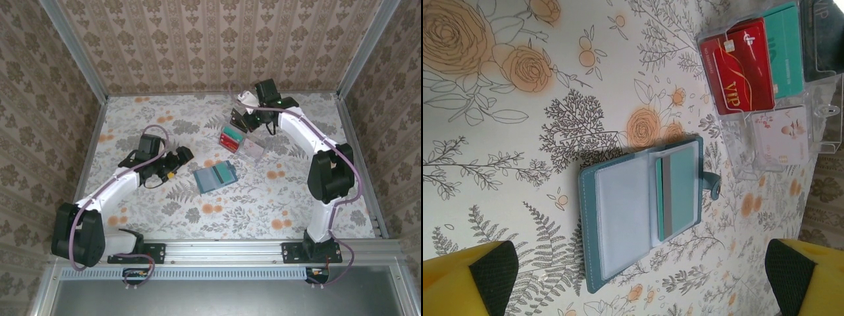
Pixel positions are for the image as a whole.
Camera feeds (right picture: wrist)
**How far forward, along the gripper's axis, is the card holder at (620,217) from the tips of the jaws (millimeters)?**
100 millimeters

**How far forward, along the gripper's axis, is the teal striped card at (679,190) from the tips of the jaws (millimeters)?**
148 millimeters

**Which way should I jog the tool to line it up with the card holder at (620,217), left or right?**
left

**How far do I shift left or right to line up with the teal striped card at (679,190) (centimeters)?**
right by 4.2 centimeters

